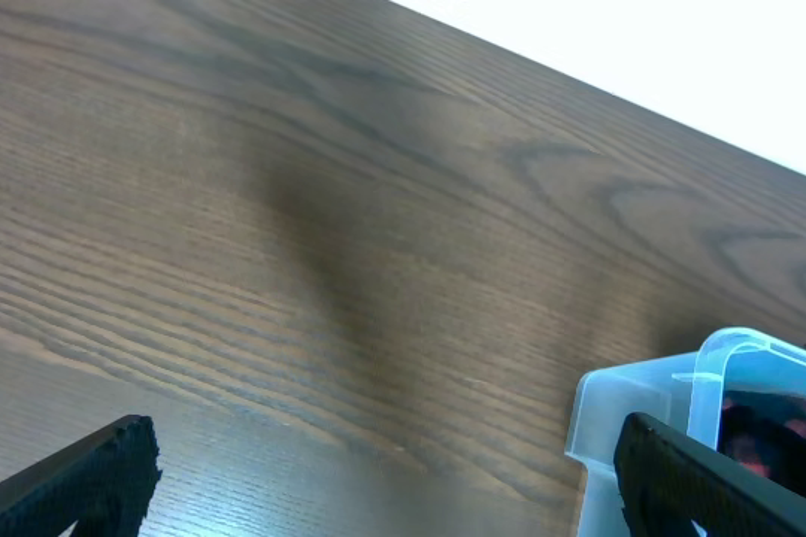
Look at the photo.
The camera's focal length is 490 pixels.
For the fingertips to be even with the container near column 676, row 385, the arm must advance 13.9 cm.
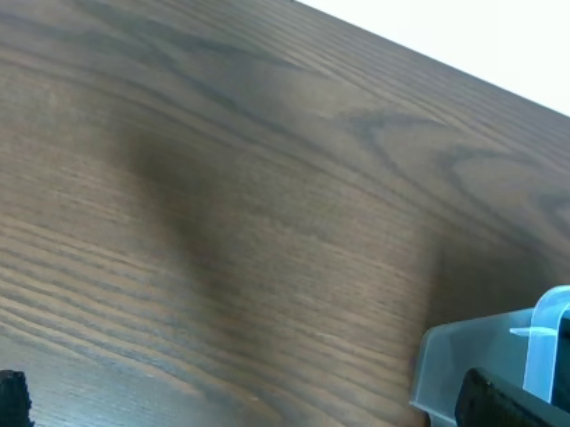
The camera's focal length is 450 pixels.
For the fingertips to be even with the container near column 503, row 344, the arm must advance 14.1 cm.
